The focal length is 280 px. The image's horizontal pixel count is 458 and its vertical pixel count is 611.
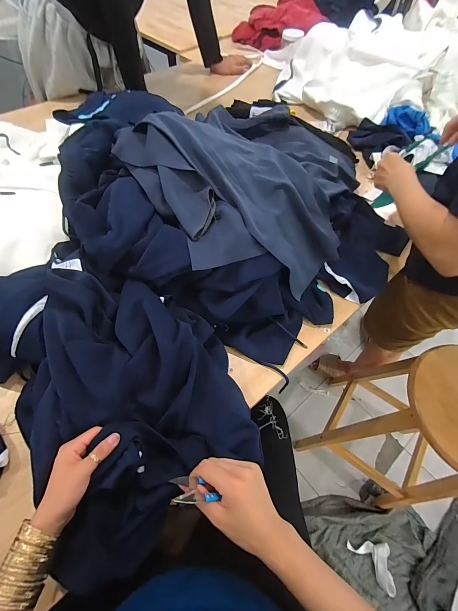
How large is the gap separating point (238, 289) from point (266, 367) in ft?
0.510

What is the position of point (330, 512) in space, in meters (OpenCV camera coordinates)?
(0.374, 0.755, 1.025)

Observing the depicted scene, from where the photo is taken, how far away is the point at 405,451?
1.125 metres

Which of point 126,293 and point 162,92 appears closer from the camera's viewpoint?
point 126,293

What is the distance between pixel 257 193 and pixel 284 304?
0.216 metres

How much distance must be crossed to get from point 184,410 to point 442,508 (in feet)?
3.932

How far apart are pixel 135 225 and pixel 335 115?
846 millimetres

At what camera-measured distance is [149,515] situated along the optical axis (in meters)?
0.385

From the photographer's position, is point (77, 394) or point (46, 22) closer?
point (77, 394)

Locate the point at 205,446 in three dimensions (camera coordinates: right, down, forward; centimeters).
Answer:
(-3.5, 21.4, 42.9)

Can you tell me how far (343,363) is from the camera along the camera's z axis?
1258mm

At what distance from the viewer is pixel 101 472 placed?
15.01 inches

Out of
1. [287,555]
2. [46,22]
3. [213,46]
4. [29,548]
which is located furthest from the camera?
[213,46]

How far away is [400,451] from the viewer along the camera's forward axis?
3.747 feet

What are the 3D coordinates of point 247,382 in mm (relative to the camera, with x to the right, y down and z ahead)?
(33, 138, 501)

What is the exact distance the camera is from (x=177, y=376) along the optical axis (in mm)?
434

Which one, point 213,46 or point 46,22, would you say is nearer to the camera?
point 46,22

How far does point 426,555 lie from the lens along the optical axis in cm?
97.4

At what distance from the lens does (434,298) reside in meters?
0.596

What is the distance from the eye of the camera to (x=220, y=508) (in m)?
0.306

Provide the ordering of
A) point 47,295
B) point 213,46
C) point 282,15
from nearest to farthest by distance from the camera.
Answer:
point 47,295 < point 213,46 < point 282,15

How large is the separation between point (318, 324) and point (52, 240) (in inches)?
21.80

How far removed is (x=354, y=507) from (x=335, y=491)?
0.075 m
